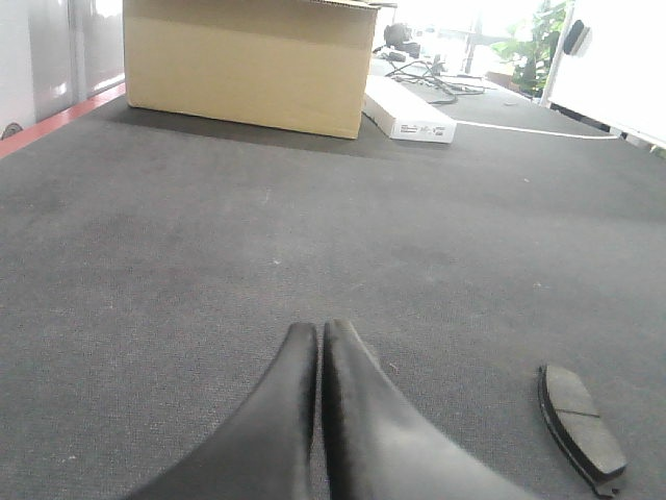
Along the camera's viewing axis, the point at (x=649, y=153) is 50.1 in out.
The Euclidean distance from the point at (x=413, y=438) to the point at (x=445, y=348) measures 14.1 in.
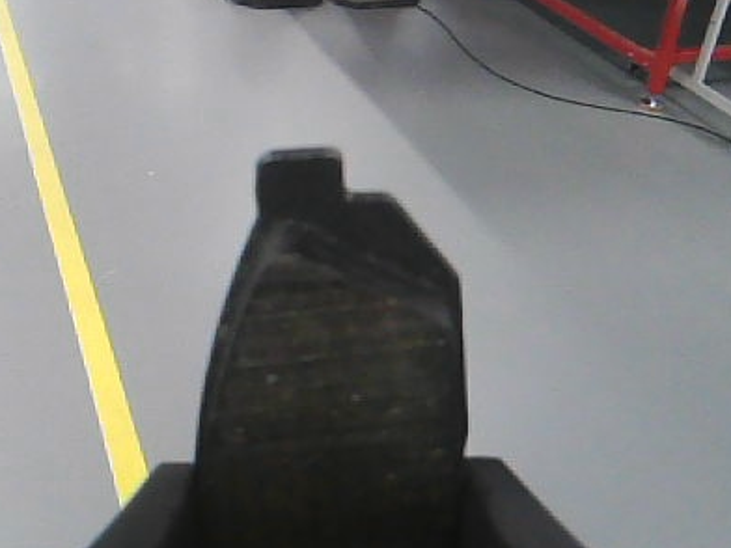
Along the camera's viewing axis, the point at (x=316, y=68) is 117.5 in out.
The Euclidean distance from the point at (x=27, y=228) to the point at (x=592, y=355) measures 49.0 in.
